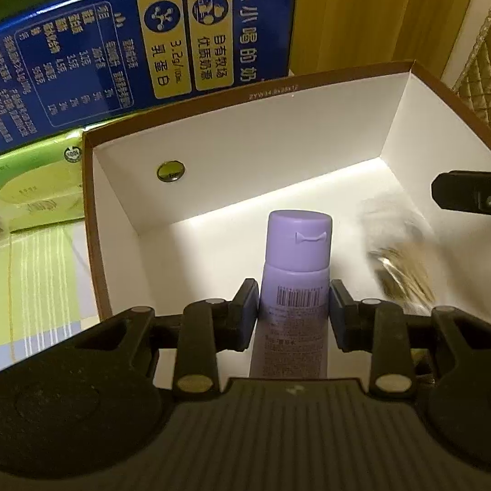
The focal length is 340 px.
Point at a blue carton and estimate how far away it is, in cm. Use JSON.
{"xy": [110, 51], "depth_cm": 16.7}
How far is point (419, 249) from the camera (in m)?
0.279
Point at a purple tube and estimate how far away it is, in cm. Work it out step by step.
Position in the image: (290, 344)
Endpoints: (260, 293), (327, 295)
Apparent size = √((327 - 260)² + (295 - 293)²) = 67 px
Real size ≈ 2.7 cm
Depth = focal length × real size / apparent size = 340 × 2.7 / 67 = 13.7 cm
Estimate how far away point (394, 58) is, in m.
0.600
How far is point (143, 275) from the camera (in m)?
0.231
